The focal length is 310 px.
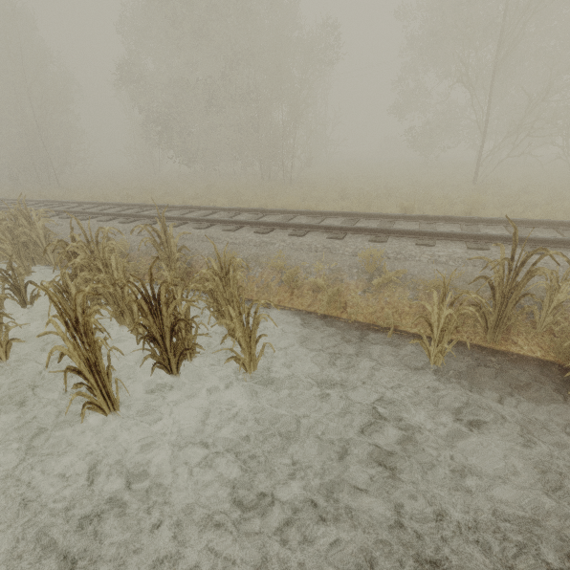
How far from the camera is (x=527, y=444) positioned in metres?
3.18

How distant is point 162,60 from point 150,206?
2133cm

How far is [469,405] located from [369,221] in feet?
19.9

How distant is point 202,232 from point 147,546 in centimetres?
706

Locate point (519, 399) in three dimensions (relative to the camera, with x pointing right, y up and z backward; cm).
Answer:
(287, -140, -368)

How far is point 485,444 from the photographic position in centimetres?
321

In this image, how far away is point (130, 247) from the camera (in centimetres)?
830

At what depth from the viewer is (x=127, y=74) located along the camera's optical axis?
2191cm

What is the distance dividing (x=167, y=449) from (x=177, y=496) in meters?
0.58

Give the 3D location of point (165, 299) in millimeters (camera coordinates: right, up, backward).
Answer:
(-1567, -200, -4047)

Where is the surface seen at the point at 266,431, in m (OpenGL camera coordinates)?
(-0.21, -1.72, -3.53)

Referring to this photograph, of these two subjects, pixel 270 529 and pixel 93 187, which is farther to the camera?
pixel 93 187

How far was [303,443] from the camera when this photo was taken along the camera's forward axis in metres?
3.37

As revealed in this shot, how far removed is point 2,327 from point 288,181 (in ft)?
57.8

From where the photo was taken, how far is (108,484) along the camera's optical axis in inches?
121

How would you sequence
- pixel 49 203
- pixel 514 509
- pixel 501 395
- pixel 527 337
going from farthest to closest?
pixel 49 203
pixel 527 337
pixel 501 395
pixel 514 509

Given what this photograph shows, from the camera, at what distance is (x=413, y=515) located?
8.74ft

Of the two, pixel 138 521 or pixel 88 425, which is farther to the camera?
pixel 88 425

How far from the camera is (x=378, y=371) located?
4284 millimetres

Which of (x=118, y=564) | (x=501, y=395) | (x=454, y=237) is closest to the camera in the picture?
(x=118, y=564)

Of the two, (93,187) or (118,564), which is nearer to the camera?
(118,564)

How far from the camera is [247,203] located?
1408cm

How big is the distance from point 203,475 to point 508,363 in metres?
4.17
